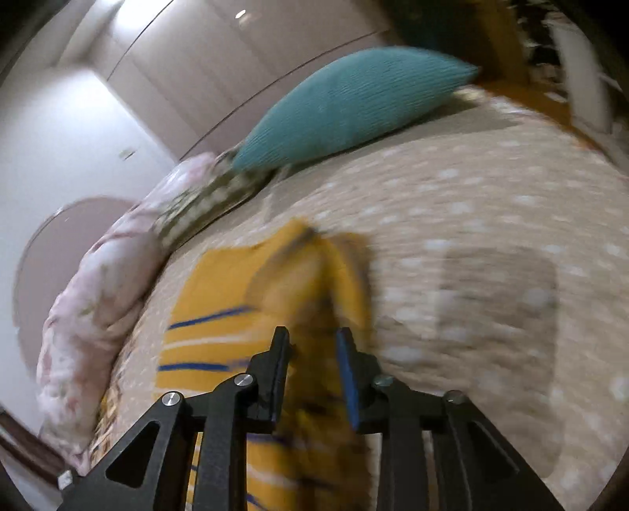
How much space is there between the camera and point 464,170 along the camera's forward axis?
0.20 metres

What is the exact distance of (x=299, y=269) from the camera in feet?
0.53

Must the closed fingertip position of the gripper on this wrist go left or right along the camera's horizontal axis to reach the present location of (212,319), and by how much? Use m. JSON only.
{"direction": "left", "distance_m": 0.077}

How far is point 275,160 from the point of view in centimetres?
38.8

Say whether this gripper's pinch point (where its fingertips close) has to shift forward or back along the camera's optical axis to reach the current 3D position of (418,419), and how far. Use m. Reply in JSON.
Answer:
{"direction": "back", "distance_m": 0.072}

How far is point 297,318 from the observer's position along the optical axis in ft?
0.45

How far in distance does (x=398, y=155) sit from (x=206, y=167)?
1.05m

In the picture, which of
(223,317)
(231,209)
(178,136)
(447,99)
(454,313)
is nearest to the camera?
(454,313)

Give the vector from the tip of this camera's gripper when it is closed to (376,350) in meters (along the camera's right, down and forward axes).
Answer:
(0.044, 0.018, 0.028)

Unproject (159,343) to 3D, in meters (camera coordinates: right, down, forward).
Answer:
(-0.277, 0.133, 0.366)

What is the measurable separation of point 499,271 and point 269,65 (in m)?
2.06

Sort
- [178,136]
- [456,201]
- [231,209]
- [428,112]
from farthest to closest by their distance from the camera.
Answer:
1. [178,136]
2. [231,209]
3. [428,112]
4. [456,201]

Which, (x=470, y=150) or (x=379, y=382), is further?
(x=470, y=150)

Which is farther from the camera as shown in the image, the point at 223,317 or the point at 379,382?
the point at 223,317

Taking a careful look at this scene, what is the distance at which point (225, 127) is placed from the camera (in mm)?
1772

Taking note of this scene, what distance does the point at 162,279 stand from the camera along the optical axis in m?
0.58

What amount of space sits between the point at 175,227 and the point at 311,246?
0.54 metres

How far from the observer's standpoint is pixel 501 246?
0.457ft

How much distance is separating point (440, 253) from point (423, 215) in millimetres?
51

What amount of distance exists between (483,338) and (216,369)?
0.17 metres

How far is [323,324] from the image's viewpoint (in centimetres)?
14.7

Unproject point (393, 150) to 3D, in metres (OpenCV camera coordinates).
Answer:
(0.116, -0.171, 0.298)

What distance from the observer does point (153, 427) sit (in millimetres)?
52

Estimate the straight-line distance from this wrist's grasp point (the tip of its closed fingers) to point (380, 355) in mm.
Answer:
56

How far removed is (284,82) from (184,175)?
1.24m

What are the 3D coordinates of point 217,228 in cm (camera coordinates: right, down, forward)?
(-21.8, -9.8, 52.7)

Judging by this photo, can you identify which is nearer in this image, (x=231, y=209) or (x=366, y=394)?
(x=366, y=394)
